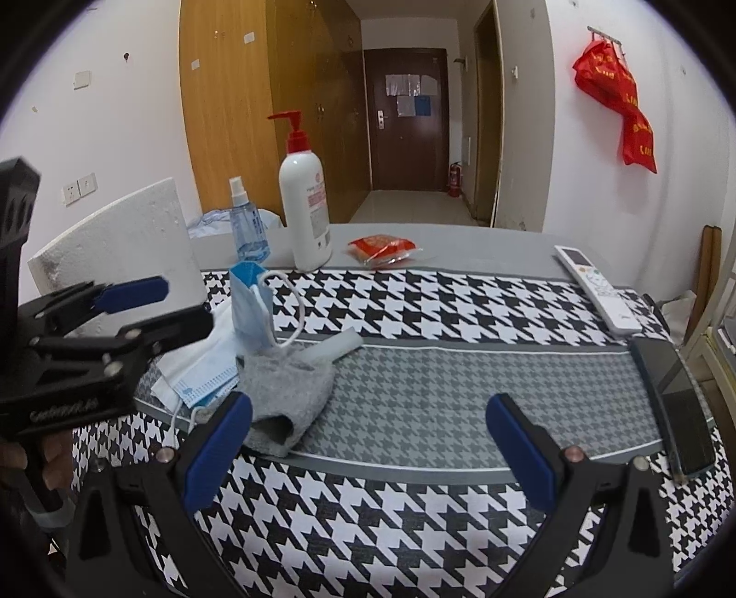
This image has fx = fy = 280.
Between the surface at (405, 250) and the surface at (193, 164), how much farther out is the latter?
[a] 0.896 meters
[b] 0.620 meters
[a]
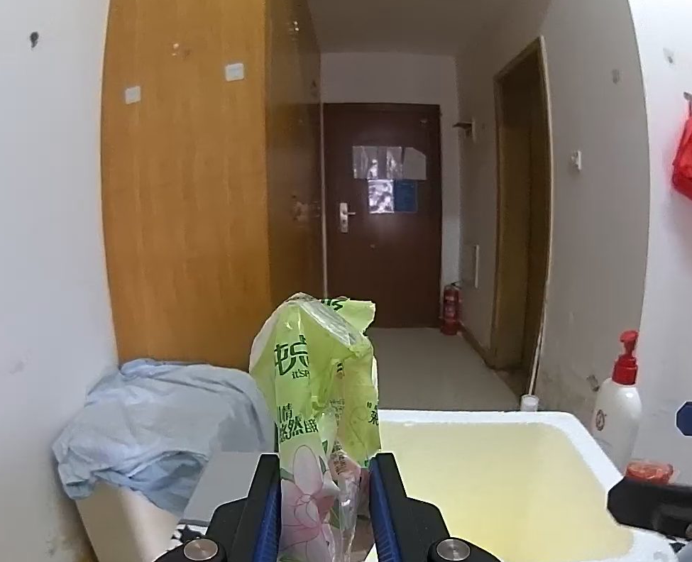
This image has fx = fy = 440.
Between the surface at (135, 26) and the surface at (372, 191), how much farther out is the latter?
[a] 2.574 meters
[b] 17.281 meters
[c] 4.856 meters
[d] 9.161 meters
[a]
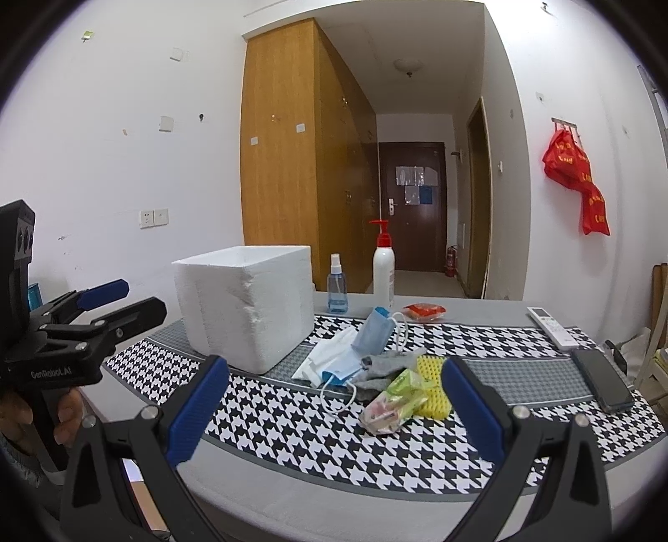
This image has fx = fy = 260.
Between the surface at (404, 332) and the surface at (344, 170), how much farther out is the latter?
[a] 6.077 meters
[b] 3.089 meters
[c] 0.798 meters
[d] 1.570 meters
[d]
